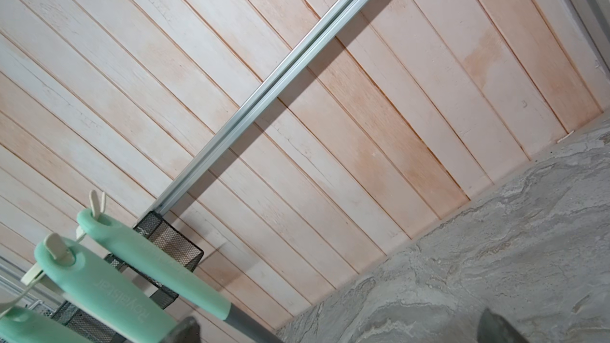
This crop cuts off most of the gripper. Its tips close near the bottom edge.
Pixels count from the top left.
### tcp to the teal handle near (109, 231) along the approach axis, how far
The approach depth from the fingertips to the teal handle near (109, 231) is about 9.1 cm.

### If you want to line up with the teal handle near (109, 231), is it a left or a right move?
To reach the teal handle near (109, 231), the hand has to go left.

